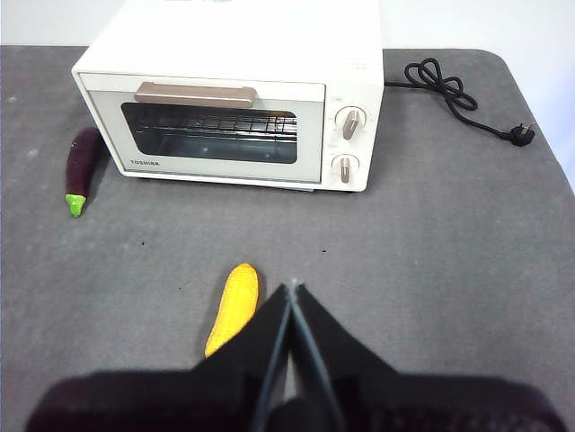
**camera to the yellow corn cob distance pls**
0.448 meters.

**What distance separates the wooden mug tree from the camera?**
This image doesn't seem to have a wooden mug tree in it.

